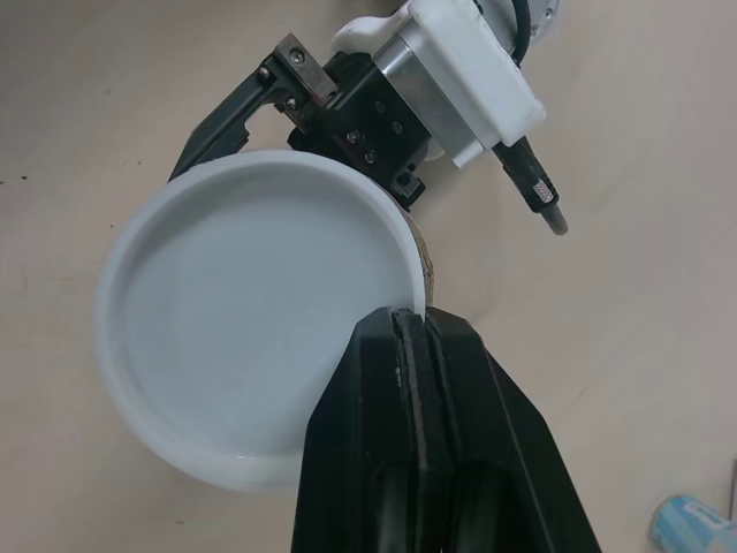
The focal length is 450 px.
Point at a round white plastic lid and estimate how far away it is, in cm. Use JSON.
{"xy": [238, 282], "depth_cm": 10.1}
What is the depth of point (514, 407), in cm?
6.6
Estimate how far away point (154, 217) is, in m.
0.090
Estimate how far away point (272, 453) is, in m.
0.101
